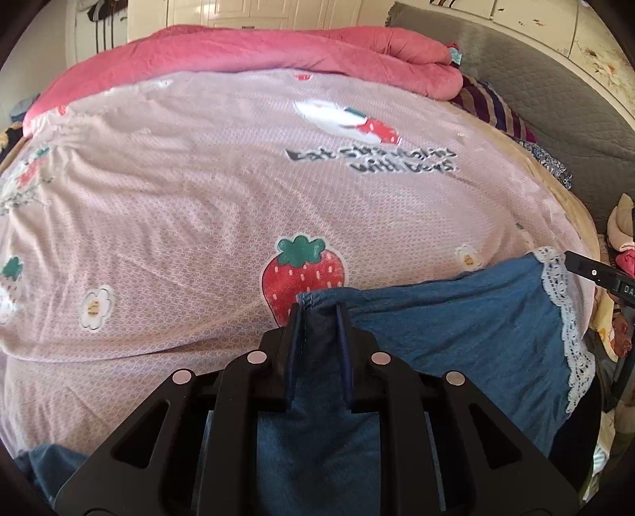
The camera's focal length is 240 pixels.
1. So how far away from us is the striped pillow located at (492, 106) in this picture? Tell me briefly.
The striped pillow located at (492, 106) sits about 70.1 cm away.
2. Give a pixel on a pink strawberry-print sheet, and its distance along the optical axis in centimetres.
(237, 190), 19.4 cm
3. What is the distance between the spot at pixel (201, 316) and the spot at pixel (358, 388), measured point to point? Tell me briefly.
It's about 10.4 cm.
4. The spot at pixel (466, 218) further away than the spot at pixel (409, 124)? Return a boolean.
False
5. At which pixel can you see a rolled pink duvet, and how far away, in centimetres?
(277, 52), 41.8 cm
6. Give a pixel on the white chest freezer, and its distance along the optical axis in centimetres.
I'd need a view that shows the white chest freezer, and this one doesn't.
